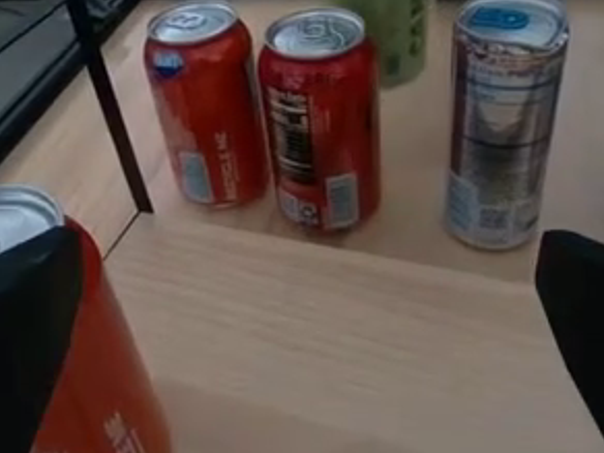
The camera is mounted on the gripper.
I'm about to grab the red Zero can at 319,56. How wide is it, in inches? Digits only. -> 2.4
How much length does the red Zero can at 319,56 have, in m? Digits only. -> 0.127
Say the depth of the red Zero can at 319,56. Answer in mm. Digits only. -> 339
